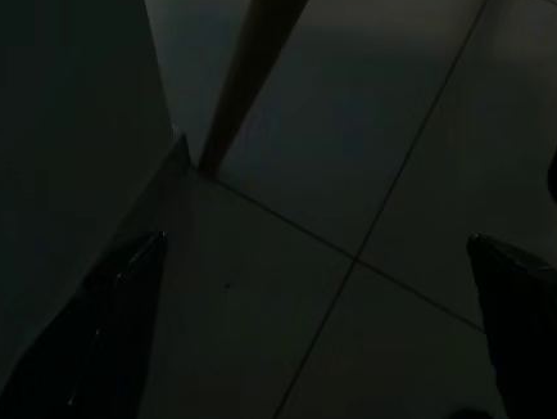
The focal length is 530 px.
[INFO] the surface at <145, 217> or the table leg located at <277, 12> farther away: The surface at <145, 217>
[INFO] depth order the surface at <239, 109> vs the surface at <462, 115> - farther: The surface at <462, 115>
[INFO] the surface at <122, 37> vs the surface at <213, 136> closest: The surface at <122, 37>
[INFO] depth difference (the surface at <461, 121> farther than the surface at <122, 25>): 16.0 inches
